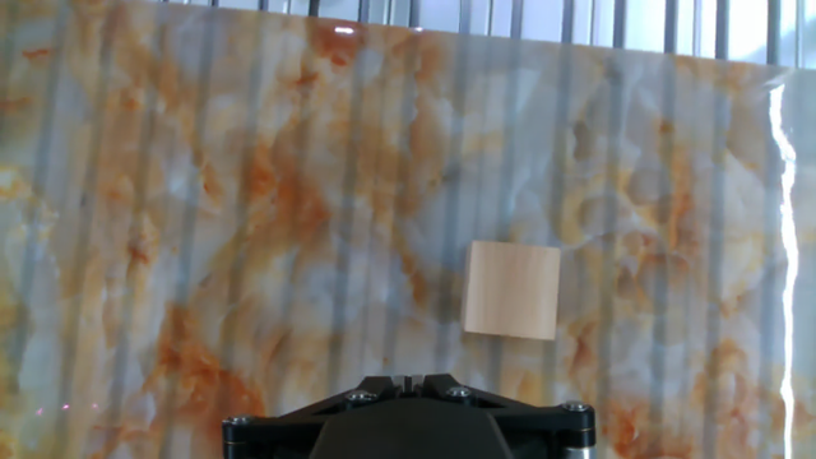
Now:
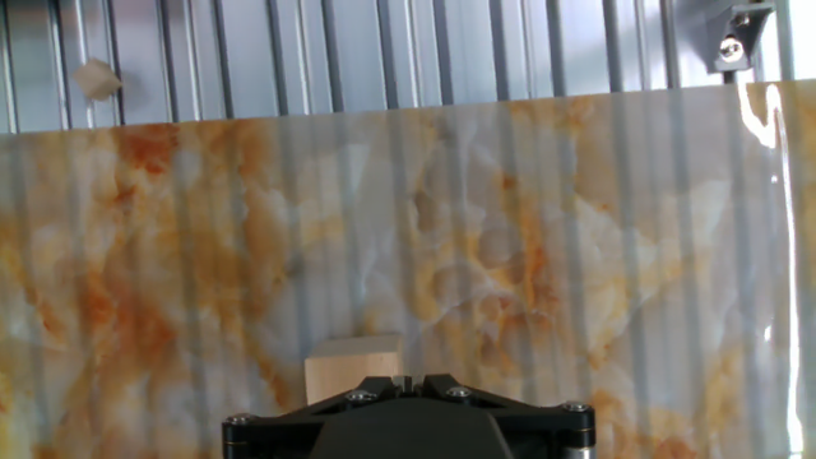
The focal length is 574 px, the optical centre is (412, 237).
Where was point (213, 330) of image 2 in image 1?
[364, 219]
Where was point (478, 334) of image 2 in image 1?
[618, 266]
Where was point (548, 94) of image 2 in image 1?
[711, 55]
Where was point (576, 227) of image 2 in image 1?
[724, 179]
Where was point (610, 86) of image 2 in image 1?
[767, 58]
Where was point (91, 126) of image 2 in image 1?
[285, 12]
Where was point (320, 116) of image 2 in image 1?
[498, 39]
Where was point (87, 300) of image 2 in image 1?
[250, 170]
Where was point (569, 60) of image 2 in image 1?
[732, 28]
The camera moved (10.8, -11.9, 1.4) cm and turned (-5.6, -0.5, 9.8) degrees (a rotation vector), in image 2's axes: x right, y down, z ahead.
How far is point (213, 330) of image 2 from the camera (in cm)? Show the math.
Same point in image 1: (364, 219)
Lens distortion: small
Without the rotation = (364, 219) rotated by (5.6, 0.5, -9.8) degrees = (362, 171)
Parallax in y = 171 - 330 = -159 px
Pixels from centre = 171 - 237 = -66 px
Depth = (focal length × move down - pixels from centre × move ahead) / parallax = (574 × (-11.9) - (-66) × 1.4) / (-159) = (-6830.6 - (-92.4)) / (-159) = -6738.2 / (-159) = 42.4 cm
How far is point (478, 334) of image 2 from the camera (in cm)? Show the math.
Same point in image 1: (618, 266)
Lens distortion: small
Without the rotation = (618, 266) rotated by (5.6, 0.5, -9.8) degrees = (621, 174)
Parallax in y = 174 - 334 = -160 px
Pixels from centre = 174 - 237 = -63 px
Depth = (focal length × move down - pixels from centre × move ahead) / parallax = (574 × (-11.9) - (-63) × 1.4) / (-160) = (-6830.6 - (-88.2)) / (-160) = -6742.4 / (-160) = 42.1 cm
